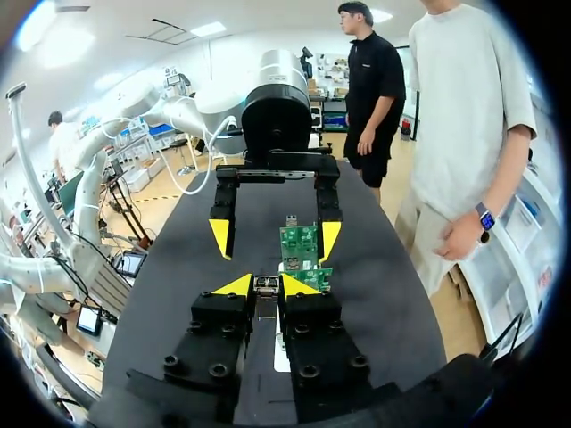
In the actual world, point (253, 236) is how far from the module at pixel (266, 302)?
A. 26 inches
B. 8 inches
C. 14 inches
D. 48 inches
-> C
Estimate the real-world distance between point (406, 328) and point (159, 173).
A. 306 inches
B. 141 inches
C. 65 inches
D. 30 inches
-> B
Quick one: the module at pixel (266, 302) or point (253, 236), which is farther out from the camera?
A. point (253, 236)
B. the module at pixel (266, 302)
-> A
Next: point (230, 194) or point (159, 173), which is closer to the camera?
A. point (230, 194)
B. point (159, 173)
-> A
